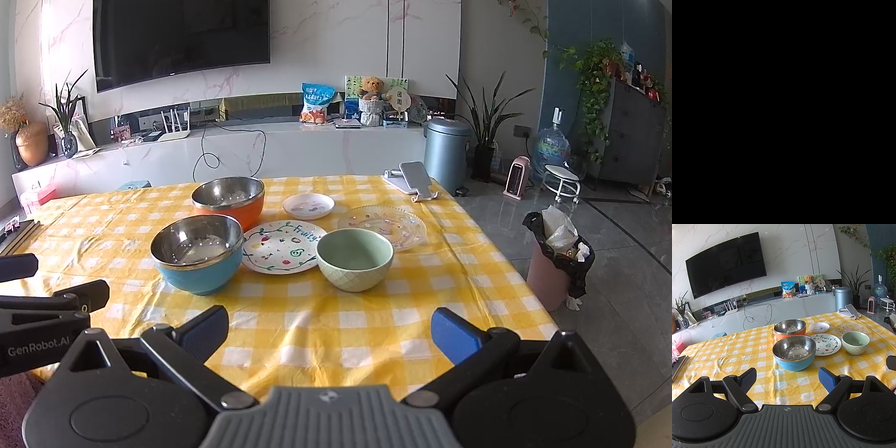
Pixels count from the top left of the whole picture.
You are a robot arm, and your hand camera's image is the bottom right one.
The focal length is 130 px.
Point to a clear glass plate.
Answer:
(851,328)

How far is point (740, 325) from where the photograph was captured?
1.776 m

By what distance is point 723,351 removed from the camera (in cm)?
57.3

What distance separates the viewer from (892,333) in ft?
1.417

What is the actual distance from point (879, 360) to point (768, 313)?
5.144ft

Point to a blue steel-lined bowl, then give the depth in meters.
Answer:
(794, 353), 0.392 meters

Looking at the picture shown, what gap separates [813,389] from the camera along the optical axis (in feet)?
1.010

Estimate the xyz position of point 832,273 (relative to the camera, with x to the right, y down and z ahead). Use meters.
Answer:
(0.785, -1.030, 1.826)

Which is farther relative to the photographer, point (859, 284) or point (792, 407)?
point (859, 284)

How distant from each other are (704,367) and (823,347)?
51.0cm

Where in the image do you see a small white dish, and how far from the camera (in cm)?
[819, 327], 60.7 cm

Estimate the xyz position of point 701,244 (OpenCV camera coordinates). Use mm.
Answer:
(-1328, -1473, 1333)

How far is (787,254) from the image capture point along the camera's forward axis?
1641mm

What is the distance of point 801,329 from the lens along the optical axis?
1.530 ft

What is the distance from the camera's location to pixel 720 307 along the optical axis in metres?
1.862

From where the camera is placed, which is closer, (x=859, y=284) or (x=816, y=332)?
(x=816, y=332)

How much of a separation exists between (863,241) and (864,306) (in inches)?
50.90

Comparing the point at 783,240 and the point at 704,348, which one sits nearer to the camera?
the point at 704,348

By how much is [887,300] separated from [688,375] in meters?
2.573

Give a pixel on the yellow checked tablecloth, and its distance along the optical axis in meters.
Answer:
(731, 351), 0.561 meters

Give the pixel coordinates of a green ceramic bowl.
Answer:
(855,342)

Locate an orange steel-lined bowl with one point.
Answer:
(790, 329)

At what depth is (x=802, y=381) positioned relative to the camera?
34.0cm
